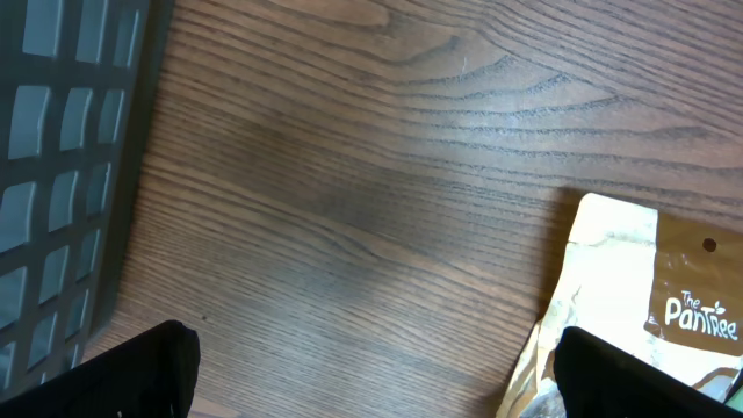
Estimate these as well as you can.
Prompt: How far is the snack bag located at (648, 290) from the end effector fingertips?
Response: 19.7 cm

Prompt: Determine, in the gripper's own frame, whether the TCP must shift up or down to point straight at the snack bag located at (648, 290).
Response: down

